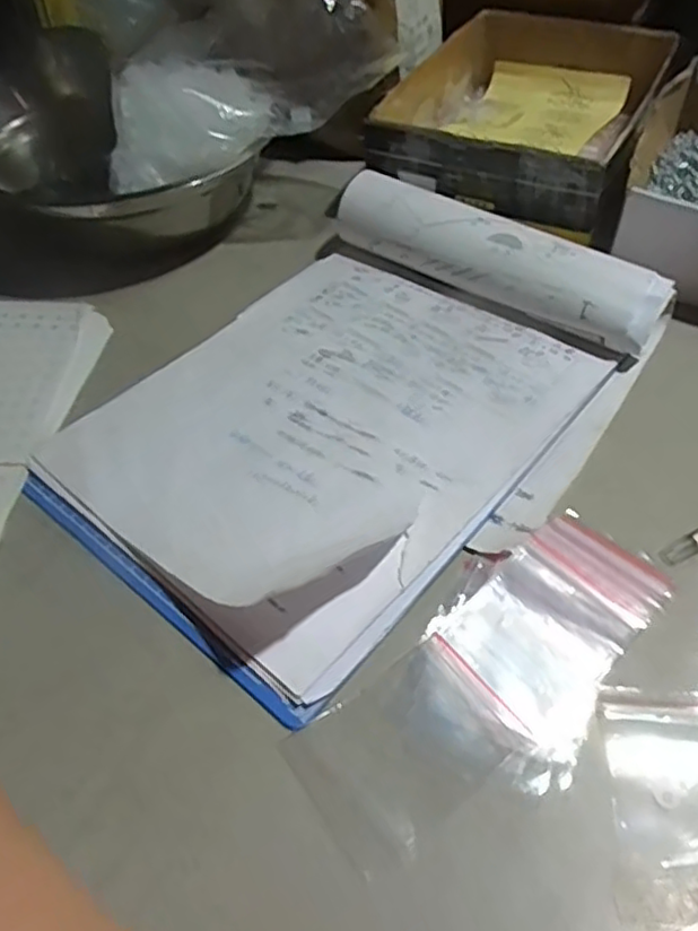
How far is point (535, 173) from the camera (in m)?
0.547
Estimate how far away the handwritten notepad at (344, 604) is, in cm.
40.4
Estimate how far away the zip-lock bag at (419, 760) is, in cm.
29.3
